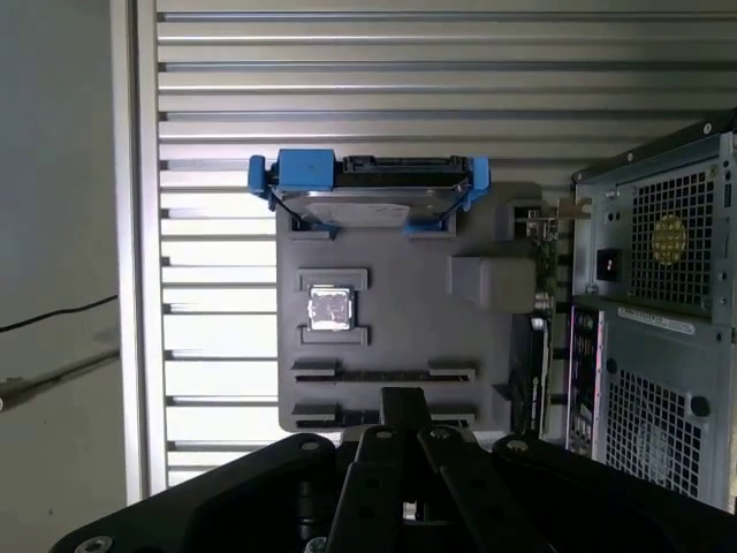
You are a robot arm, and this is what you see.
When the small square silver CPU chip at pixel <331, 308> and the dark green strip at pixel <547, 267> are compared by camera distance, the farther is the small square silver CPU chip.
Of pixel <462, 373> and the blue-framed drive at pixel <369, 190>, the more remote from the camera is pixel <462, 373>.
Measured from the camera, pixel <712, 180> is 236 mm away.
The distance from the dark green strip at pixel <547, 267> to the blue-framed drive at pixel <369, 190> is 145 mm.
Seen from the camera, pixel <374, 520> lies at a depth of 79 mm.
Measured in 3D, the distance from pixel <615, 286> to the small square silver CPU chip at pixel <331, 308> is 212 mm.
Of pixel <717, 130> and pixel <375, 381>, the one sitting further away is pixel <375, 381>.
